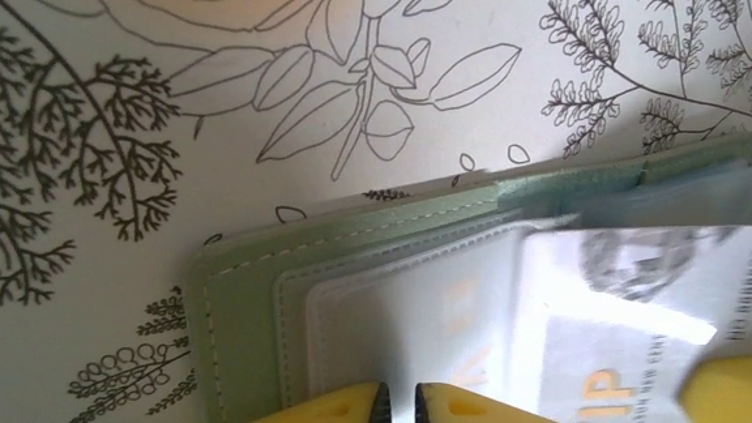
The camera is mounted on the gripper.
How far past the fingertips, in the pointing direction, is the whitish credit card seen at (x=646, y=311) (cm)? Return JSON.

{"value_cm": 1.8}

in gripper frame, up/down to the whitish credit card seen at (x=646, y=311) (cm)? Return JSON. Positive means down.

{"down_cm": -0.8}

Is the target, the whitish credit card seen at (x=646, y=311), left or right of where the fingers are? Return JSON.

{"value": "right"}

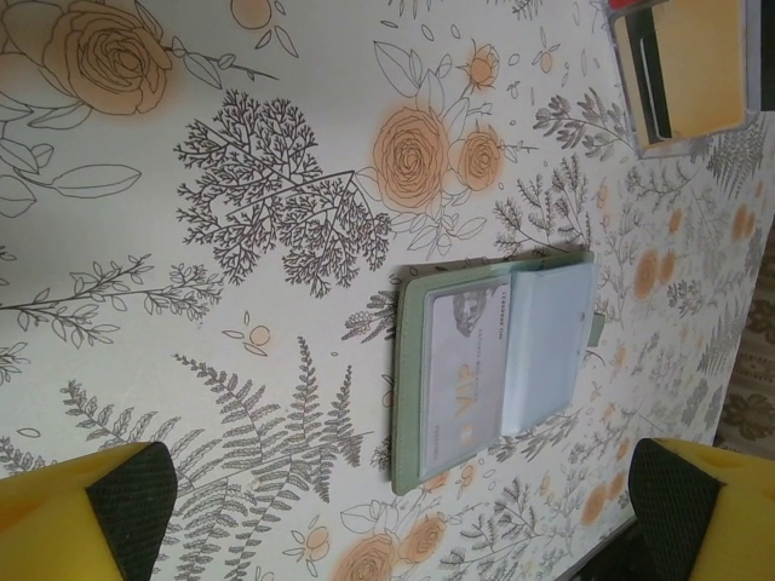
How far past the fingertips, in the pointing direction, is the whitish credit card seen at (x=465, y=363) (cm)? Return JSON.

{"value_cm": 11.9}

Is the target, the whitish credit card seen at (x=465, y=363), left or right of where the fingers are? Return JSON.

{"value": "right"}

